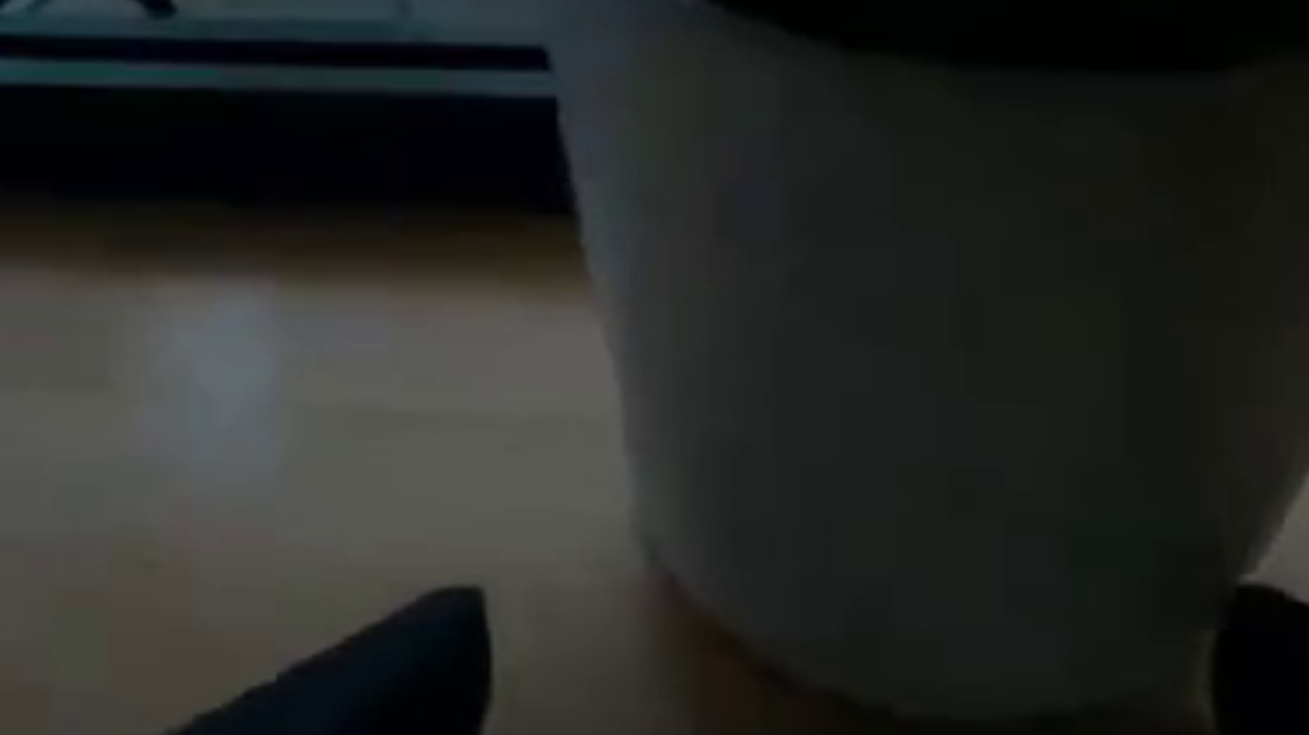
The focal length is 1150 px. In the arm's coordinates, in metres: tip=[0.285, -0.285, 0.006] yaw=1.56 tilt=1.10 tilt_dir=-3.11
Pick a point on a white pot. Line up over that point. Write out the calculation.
White pot: pixel (1041, 281)
Going straight down, the gripper lands at: (841, 614)
Offset right in the picture ~ 0.012 m
Offset up in the picture ~ -0.006 m, after correcting for the viewing angle (in raw pixels, the point is above the landing spot)
Picture right, in the arm's axes = (cos(yaw), sin(yaw)) = (cos(1.56), sin(1.56)) = (0.011, 1.000)
Picture up, in the arm's axes = (-sin(yaw), cos(yaw)) = (-1.000, 0.011)
Move = offset right * picture right + offset up * picture up = 0.012 * (0.011, 1.000) + (-0.006) * (-1.000, 0.011) = (0.006, 0.012) m
New position = tip + move = (0.285, -0.285) + (0.006, 0.012) = (0.291, -0.273) m
Length of the move = sqrt(0.006**2 + 0.012**2) = 0.013 m
Lined up before moving (within 0.02 m)? 0.013 < 0.02, so yes
